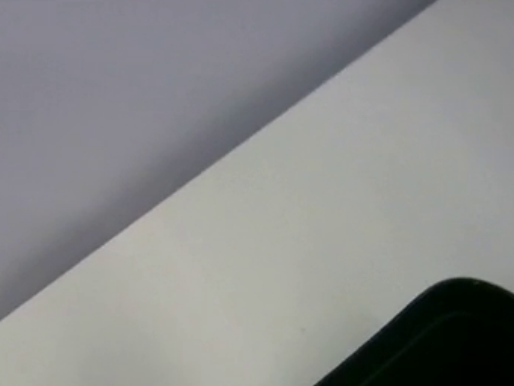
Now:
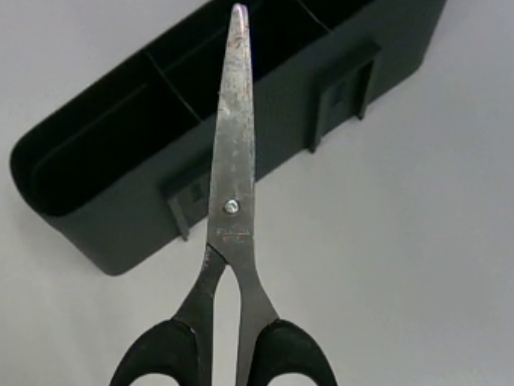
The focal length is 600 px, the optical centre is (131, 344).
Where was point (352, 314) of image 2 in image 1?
out of view
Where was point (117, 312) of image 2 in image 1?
out of view
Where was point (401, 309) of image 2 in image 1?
out of view
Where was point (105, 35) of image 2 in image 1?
out of view
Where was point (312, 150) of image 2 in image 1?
out of view
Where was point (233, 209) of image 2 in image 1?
moved
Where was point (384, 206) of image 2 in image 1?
out of view
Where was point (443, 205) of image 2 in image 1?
out of view
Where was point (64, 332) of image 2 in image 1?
out of view
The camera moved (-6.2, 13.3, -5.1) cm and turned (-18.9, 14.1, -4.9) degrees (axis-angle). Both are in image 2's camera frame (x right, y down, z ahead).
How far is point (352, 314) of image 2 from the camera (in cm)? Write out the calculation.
Match in image 1: out of view, so can't triangulate
Depth by eye ≈ 33.2 cm
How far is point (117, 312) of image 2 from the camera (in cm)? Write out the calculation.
Match in image 1: out of view, so can't triangulate
Depth by eye ≈ 36.4 cm
